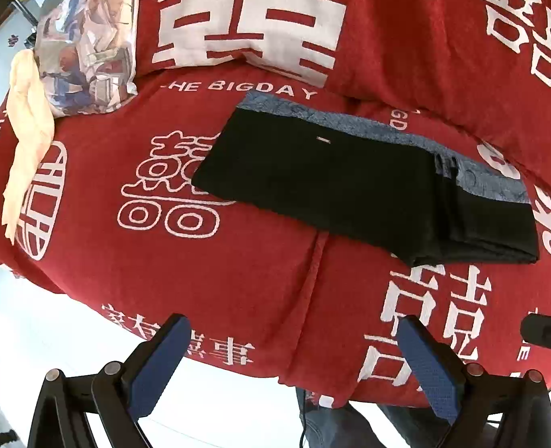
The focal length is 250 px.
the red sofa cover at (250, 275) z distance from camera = 32cm
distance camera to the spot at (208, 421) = 67cm
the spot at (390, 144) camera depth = 35cm
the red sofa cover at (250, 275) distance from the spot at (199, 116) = 28cm
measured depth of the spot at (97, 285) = 33cm
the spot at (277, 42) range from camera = 33cm
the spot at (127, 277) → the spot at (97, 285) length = 8cm
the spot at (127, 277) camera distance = 32cm
